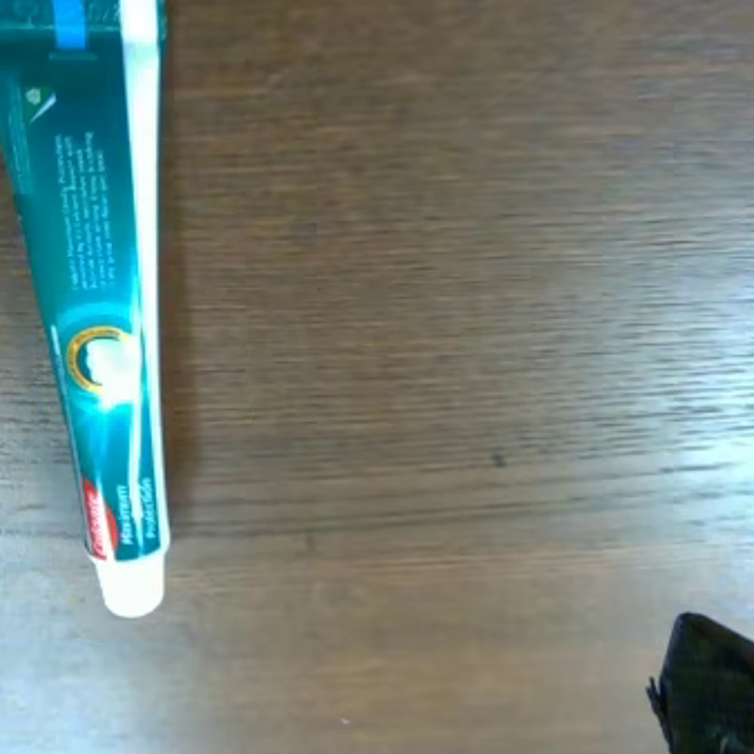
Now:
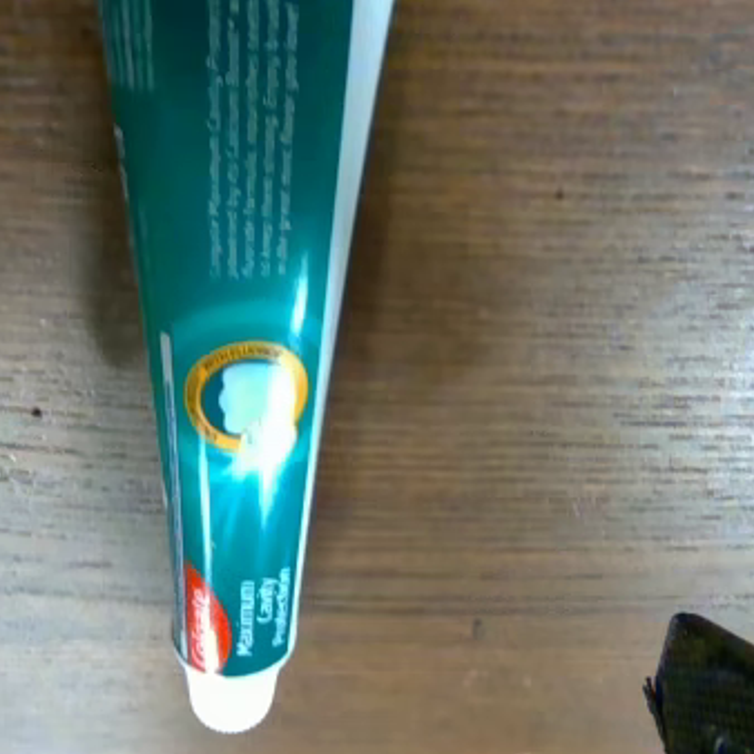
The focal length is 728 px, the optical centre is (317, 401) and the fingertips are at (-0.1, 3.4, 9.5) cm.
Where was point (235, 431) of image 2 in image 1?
[98, 381]
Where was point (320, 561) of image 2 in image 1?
[185, 493]
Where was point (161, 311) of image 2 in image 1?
[49, 311]
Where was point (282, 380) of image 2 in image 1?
[124, 348]
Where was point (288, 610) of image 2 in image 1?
[155, 511]
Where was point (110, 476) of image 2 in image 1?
[40, 436]
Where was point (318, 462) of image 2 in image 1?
[161, 407]
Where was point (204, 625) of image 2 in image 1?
[98, 521]
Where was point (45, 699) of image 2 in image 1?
[8, 629]
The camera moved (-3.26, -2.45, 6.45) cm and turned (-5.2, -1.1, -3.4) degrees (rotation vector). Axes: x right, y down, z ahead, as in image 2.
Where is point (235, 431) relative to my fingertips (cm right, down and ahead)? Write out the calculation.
Match in image 1: (98, 381)
Lens distortion: small
Corrected for the turn = (98, 381) rotated by (5.2, 1.1, 3.4) degrees = (115, 302)
Disparity in y = 302 − 431 = -129 px
Pixels from centre = 302 − 401 = -99 px
Depth = (focal length × move down − pixels from centre × move ahead) ÷ disparity = (728 × (-2.45) − (-99) × 6.45) ÷ (-129) = (-1783.6 − (-638.55)) ÷ (-129) = -1145.05 ÷ (-129) = 8.9 cm
Right of the camera = (x − centre x) × depth ÷ focal length = (235 − 317) × 8.9 ÷ 728 = -1.0 cm
Down from the camera = (y − centre y) × depth ÷ focal length = (431 − 401) × 8.9 ÷ 728 = 0.4 cm
Offset = (right, down, depth) − fingertips = (-1.0, 0.4, 8.9) − (-0.1, 3.4, 9.5) = (-0.9, -3.0, -0.6) cm
Between the fingers? no
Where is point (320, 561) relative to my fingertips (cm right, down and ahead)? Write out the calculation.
Match in image 1: (185, 493)
Lens distortion: small
Corrected for the turn = (185, 493) rotated by (5.2, 1.1, 3.4) degrees = (197, 419)
Disparity in y = 419 − 561 = -142 px
Pixels from centre = 419 − 401 = 18 px
Depth = (focal length × move down − pixels from centre × move ahead) ÷ disparity = (728 × (-2.45) − 18 × 6.45) ÷ (-142) = (-1783.6 − 116.1) ÷ (-142) = -1899.7 ÷ (-142) = 13.4 cm
Right of the camera = (x − centre x) × depth ÷ focal length = (320 − 317) × 13.4 ÷ 728 = 0.1 cm
Down from the camera = (y − centre y) × depth ÷ focal length = (561 − 401) × 13.4 ÷ 728 = 2.9 cm
Offset = (right, down, depth) − fingertips = (0.1, 2.9, 13.4) − (-0.1, 3.4, 9.5) = (0.2, -0.5, 3.9) cm
Between the fingers? no
